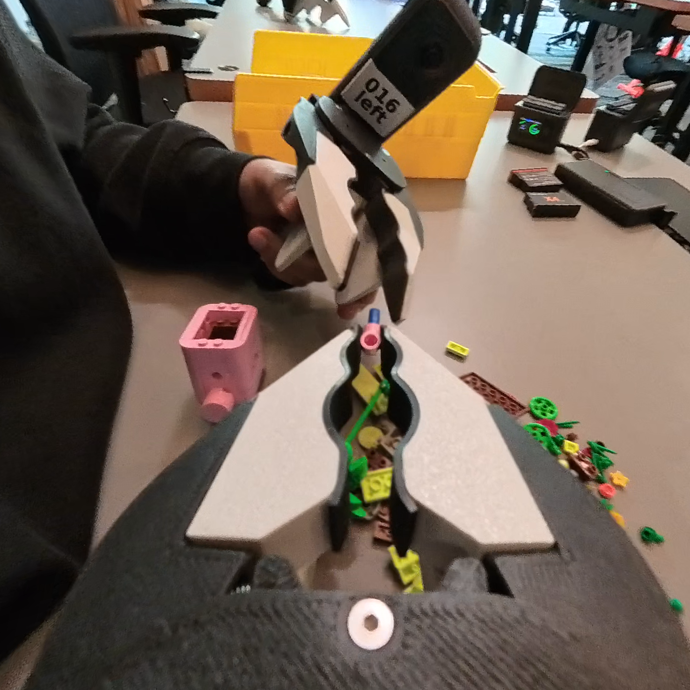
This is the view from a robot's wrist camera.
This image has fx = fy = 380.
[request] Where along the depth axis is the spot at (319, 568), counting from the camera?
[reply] 182 millimetres.
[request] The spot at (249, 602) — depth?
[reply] 51 millimetres.
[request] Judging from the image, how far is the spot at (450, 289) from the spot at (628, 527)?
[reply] 217 millimetres.
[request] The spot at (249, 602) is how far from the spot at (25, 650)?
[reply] 189 millimetres.
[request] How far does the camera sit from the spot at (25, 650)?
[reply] 164 millimetres.
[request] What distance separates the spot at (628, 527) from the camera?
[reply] 192 millimetres.
